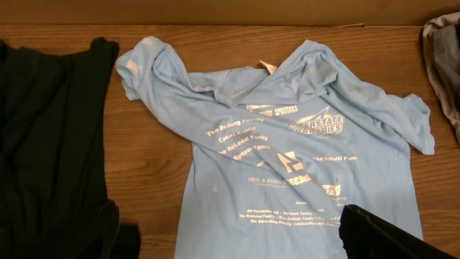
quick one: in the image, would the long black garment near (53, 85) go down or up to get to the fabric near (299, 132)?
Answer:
down
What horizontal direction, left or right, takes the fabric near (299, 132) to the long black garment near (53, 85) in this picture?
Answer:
left
